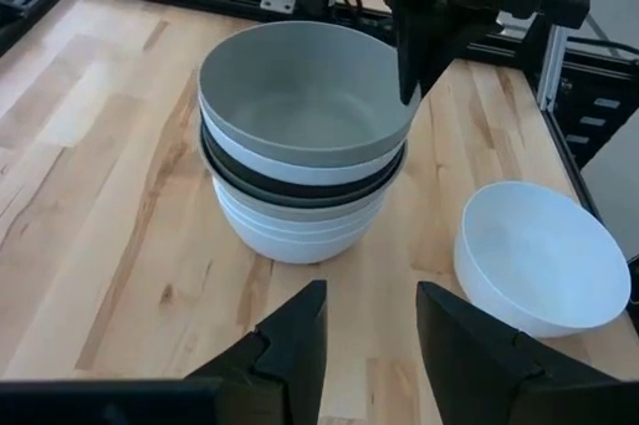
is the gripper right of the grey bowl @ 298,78 yes
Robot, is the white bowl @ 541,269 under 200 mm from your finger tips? no
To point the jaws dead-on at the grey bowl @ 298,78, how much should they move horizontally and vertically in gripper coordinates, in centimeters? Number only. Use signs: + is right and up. [-4.4, 5.8]
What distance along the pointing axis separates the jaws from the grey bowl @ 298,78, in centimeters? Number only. 27.2
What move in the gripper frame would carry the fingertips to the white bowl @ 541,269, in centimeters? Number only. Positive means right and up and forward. [20.2, -12.7, 28.1]
